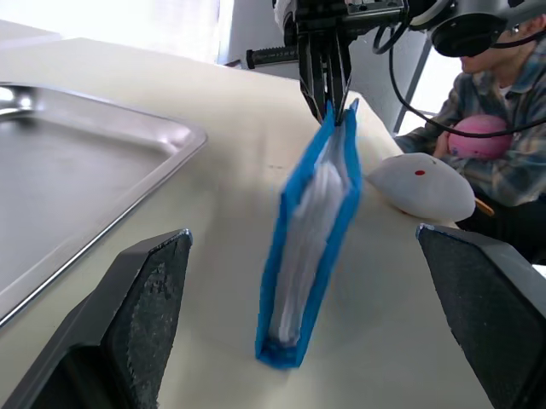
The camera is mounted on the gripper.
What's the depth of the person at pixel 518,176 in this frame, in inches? 31.8 inches
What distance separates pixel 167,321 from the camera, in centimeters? 8.1 centimeters
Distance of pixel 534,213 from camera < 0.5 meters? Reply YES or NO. NO
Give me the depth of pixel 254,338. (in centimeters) 15.3 centimeters
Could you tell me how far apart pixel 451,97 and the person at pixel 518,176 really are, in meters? 0.361 meters
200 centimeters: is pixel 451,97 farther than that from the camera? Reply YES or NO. NO
